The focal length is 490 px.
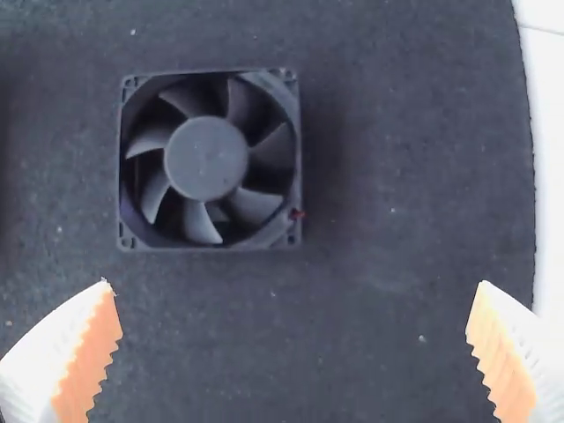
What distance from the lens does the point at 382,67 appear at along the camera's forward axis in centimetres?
26.9

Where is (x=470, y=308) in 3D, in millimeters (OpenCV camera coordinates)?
(111, 53, 275)

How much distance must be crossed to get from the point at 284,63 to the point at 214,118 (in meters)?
0.061

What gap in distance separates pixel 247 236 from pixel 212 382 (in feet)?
0.312

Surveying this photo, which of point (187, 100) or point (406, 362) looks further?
point (406, 362)

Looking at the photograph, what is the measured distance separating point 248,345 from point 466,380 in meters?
0.140

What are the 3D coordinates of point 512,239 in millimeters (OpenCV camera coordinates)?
(140, 11, 274)

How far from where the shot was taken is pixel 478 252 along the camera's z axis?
27.4cm

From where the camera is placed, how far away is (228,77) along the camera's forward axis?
9.33 inches

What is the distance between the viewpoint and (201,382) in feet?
0.888

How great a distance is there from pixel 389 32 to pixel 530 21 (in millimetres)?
113

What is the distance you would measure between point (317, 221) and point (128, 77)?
0.132m

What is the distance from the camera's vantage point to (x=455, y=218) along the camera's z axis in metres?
0.272

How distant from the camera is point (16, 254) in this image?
10.34 inches

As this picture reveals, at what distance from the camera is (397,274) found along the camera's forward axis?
27.2 centimetres

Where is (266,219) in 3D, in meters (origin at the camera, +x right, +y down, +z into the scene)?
(-0.011, -0.001, 0.243)

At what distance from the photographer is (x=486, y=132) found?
27.2 centimetres

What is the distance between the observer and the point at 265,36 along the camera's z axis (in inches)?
10.48

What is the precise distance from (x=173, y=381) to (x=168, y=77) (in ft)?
0.571

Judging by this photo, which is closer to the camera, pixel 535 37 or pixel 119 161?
pixel 119 161
